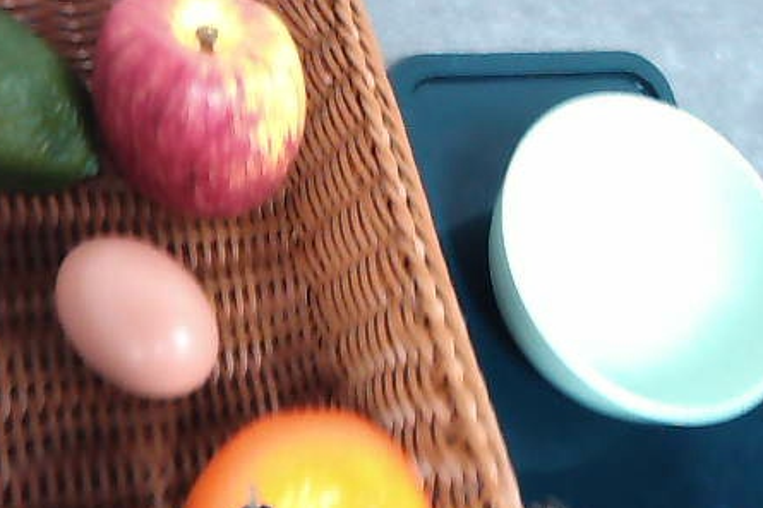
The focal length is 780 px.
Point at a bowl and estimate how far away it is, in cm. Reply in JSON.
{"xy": [648, 280], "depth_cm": 36.4}
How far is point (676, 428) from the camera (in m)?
0.361
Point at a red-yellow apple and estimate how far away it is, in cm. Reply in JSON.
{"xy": [199, 74], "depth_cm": 24.2}
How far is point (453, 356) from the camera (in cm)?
26.4
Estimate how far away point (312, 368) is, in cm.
30.2
